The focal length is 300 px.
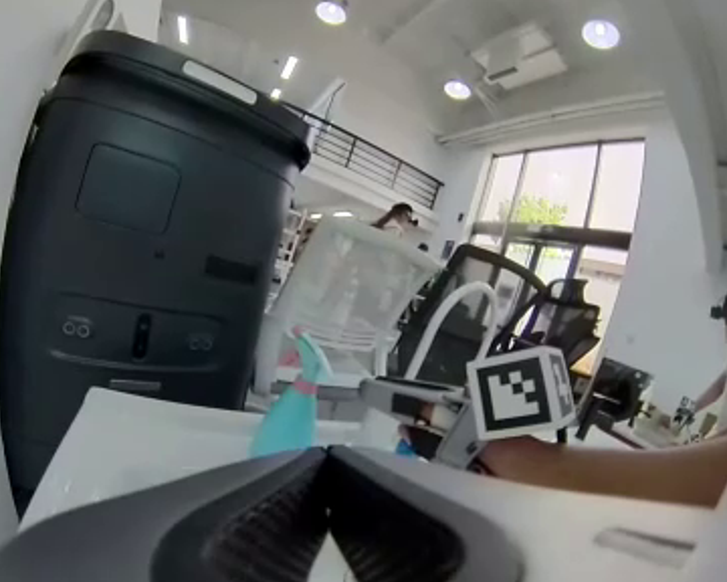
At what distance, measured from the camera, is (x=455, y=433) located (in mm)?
239

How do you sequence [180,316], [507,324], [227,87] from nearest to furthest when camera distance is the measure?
1. [227,87]
2. [180,316]
3. [507,324]

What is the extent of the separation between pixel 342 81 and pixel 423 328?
20.047 feet

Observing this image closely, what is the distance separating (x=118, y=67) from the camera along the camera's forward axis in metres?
0.331

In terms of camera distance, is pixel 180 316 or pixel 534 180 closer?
pixel 180 316

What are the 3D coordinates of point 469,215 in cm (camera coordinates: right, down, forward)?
(221.8, -157.0, 621.8)

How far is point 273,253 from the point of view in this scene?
0.644m

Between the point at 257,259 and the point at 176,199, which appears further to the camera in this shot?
the point at 257,259

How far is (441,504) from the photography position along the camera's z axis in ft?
0.221

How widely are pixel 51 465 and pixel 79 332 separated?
271mm

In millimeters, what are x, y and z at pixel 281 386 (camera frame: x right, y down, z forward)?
(-222, 267, 793)

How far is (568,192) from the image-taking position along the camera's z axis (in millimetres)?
4762

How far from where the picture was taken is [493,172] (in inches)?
244.23

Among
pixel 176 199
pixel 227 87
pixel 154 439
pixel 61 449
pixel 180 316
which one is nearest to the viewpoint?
pixel 61 449

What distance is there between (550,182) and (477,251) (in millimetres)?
5428

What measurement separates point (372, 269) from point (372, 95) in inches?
247.99

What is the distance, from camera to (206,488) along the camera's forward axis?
0.066 meters

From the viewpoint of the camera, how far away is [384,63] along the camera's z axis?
216.08 inches

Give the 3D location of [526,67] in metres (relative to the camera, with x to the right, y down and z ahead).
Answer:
(2.903, -3.818, 4.397)

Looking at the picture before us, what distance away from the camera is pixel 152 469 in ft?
0.859

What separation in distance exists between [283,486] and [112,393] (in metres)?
0.428

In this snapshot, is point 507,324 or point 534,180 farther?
point 534,180

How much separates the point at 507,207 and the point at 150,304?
21.183 feet
